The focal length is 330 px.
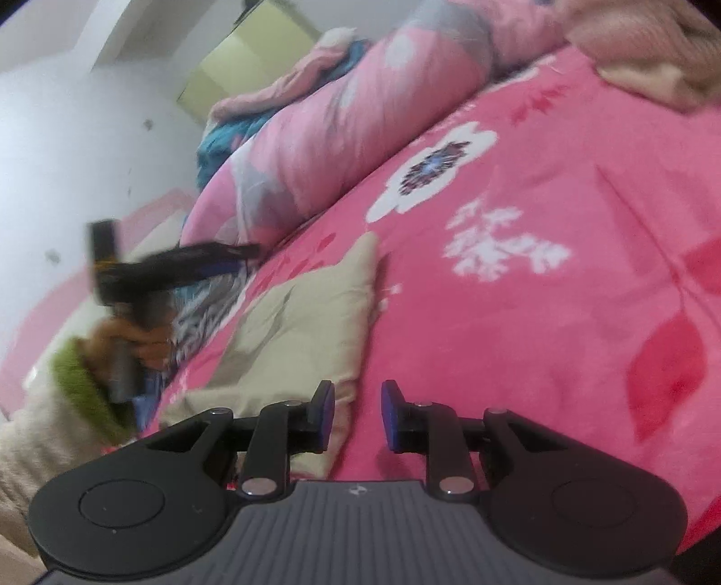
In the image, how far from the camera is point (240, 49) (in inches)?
70.33

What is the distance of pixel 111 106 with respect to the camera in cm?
137.9

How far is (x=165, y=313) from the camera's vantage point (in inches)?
10.84

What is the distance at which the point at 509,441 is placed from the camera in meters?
0.07

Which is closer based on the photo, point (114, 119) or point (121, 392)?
point (121, 392)

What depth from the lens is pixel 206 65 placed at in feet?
6.26

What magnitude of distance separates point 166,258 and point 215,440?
0.823 feet

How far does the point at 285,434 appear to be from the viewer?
76mm

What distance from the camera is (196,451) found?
0.06 m

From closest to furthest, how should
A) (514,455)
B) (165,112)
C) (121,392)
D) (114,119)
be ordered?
1. (514,455)
2. (121,392)
3. (114,119)
4. (165,112)

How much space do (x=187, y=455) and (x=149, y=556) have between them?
0.03m

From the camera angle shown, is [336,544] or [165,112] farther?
[165,112]

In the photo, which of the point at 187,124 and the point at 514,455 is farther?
the point at 187,124

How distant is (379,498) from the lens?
2.03 inches

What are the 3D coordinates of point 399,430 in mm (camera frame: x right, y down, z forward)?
(11, 38, 88)

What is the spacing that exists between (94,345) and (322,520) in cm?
30.4

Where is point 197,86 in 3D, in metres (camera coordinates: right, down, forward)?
(-1.185, -1.533, 1.938)

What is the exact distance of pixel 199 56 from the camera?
6.481ft

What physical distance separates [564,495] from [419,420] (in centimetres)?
5.0

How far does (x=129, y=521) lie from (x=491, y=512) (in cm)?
6.0

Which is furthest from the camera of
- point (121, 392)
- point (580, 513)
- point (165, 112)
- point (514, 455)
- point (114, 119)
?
point (165, 112)

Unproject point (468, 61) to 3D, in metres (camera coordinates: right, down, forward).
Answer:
(0.209, -0.455, 0.526)
